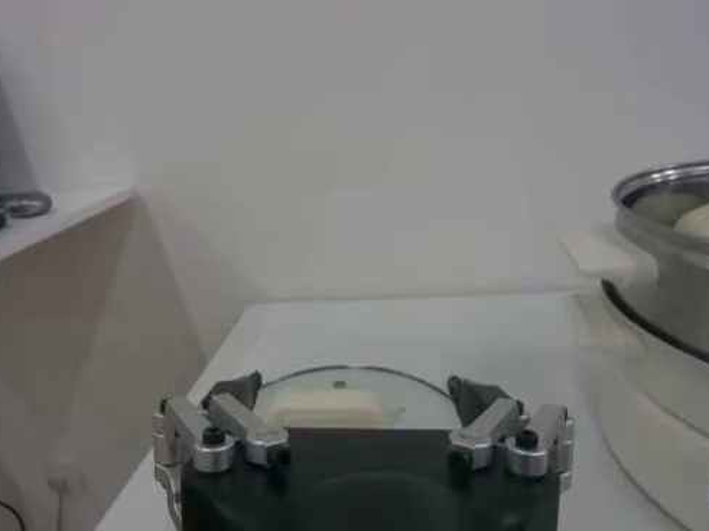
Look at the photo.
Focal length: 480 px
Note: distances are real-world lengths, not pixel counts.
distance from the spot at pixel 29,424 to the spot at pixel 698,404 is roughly 116 cm
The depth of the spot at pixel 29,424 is 97 cm.
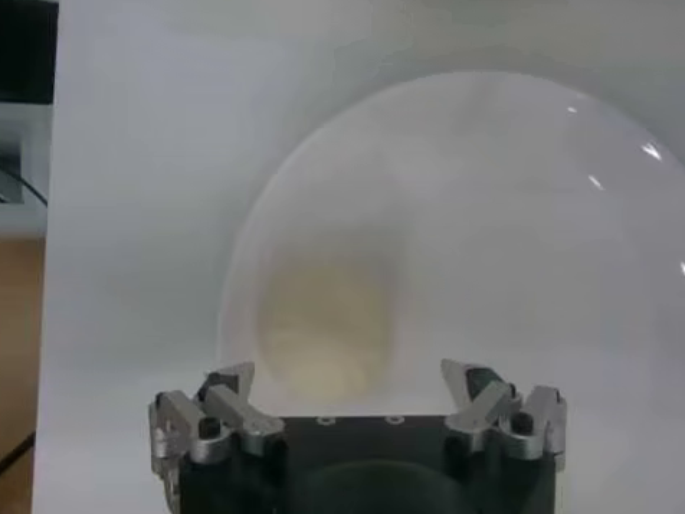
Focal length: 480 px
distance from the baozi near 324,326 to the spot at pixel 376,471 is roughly 16 cm
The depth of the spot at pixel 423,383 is 30 cm.
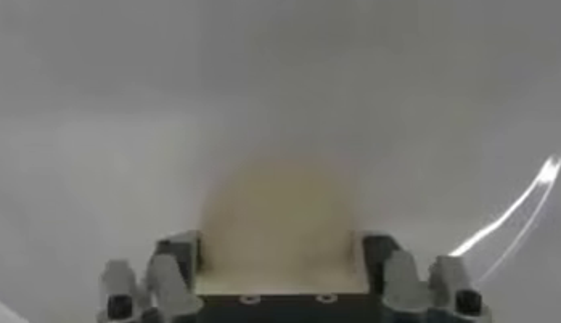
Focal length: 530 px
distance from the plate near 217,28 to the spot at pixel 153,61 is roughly 3 cm
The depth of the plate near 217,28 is 22 cm.
